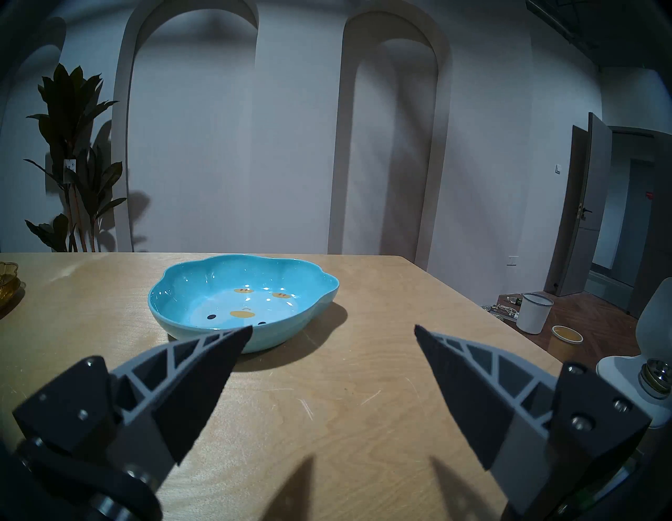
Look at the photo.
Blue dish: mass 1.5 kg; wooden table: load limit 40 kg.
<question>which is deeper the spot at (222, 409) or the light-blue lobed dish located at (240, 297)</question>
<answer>the light-blue lobed dish located at (240, 297)</answer>
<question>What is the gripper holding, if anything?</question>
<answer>The gripper isn't holding anything.</answer>
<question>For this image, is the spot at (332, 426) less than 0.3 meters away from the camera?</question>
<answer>yes</answer>
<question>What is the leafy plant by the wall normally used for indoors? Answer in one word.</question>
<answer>Decoration</answer>
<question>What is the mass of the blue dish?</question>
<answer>The blue dish has a mass of 1.5 kg.</answer>
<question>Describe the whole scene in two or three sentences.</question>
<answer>A light-blue dish with a wavy rim sits on a pale wooden table, with two gripper fingers reaching in from the bottom of the view. Behind the table are a white wall with arched recesses and a tall leafy plant on the left. On the right, an open door and a couple of bins or buckets can be seen on a brown floor.</answer>
